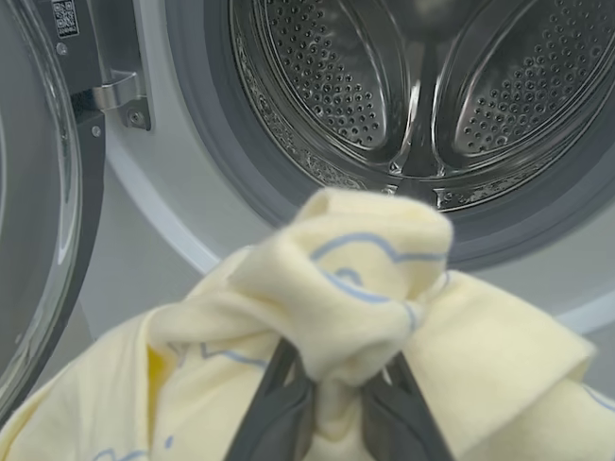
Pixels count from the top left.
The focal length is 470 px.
**How far back from the lens is pixel (191, 23), in inches?**
12

**depth from camera for pixel (553, 42)
(Unit: inches)**
21

**What distance is pixel (167, 51) from the camera at, in inches?**
13

**Could you check which is nearer to the camera, pixel (555, 244) or pixel (24, 117)?**
pixel (24, 117)

**Straight-line distance, pixel (505, 369) to pixel (167, 51), in inches?**
12

**how far pixel (555, 244) from pixel (24, 117)
(Unit: inches)**
14

